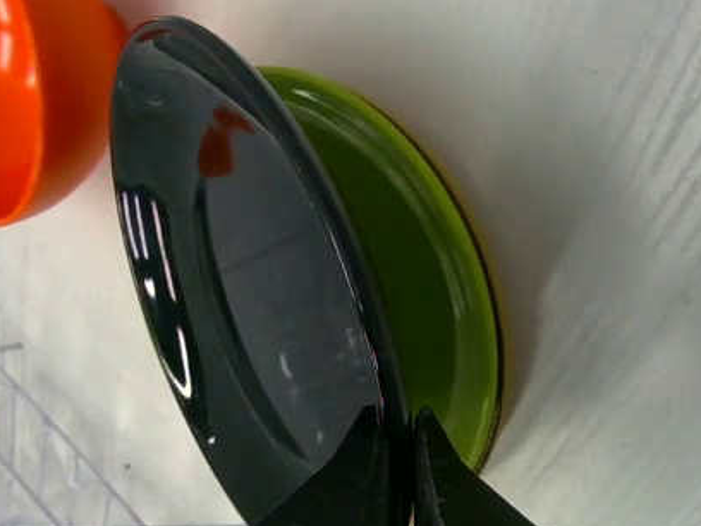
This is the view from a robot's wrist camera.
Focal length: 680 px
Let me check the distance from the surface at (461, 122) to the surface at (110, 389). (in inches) 9.4 in
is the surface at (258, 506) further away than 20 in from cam no
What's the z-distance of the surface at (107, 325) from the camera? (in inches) 13.0 in
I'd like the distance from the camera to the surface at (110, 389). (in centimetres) 34.2 cm
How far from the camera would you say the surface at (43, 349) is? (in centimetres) 38.0 cm
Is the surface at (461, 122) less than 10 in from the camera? yes
